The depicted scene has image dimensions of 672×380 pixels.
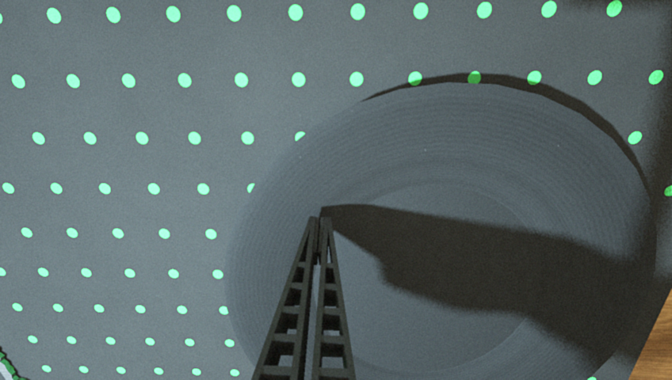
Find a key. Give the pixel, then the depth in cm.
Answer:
(8, 370), 19.7 cm

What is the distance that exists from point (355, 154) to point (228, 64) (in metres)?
0.076

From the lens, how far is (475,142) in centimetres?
12.7

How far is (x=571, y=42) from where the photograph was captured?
0.123 m

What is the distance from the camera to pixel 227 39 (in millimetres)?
126

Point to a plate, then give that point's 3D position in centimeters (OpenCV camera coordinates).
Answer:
(454, 237), at (6.8, 2.7, 15.1)

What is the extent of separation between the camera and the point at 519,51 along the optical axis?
4.90 inches

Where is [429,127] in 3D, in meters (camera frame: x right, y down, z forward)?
(0.044, -0.029, 0.124)

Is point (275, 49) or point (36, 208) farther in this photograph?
point (36, 208)

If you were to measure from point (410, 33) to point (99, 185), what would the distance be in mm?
187

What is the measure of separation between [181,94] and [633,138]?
0.233 meters

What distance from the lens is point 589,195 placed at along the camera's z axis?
13.3 centimetres

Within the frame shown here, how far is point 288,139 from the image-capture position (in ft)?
0.460

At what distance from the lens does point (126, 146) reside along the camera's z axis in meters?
0.144

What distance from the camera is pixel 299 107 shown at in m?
0.135

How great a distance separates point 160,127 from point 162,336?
147 mm

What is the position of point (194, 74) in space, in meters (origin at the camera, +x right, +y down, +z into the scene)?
(-0.070, -0.058, 0.131)

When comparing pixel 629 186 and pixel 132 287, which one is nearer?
pixel 629 186

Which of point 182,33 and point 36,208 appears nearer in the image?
point 182,33
